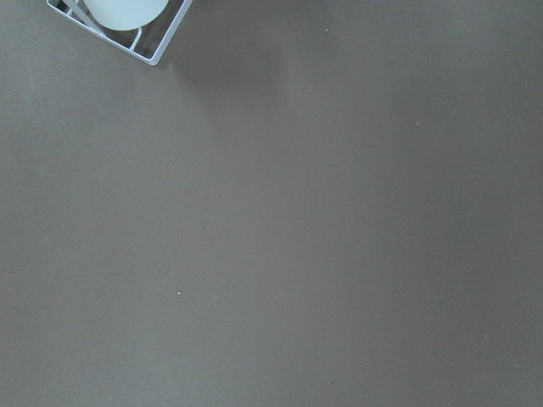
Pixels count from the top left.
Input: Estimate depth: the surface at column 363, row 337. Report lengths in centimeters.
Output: 40.8 cm
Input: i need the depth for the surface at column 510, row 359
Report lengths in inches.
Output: 15.9 in
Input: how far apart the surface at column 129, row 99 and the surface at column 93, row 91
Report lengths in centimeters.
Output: 3.9 cm
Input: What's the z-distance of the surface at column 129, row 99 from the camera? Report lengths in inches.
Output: 16.5 in
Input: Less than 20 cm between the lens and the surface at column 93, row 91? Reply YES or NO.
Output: NO
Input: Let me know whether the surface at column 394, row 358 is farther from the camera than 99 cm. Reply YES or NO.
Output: NO
